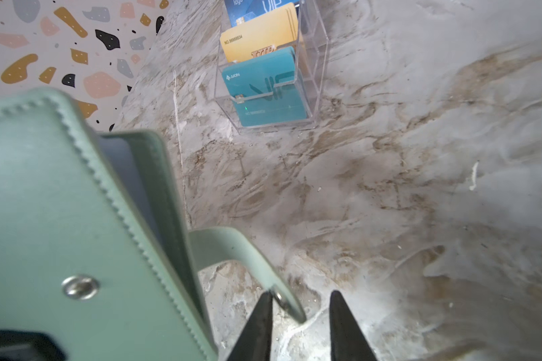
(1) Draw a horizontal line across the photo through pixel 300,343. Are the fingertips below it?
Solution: no
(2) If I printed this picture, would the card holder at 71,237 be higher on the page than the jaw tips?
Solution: yes
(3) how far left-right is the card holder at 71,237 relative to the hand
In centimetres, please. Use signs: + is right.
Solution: -6.5
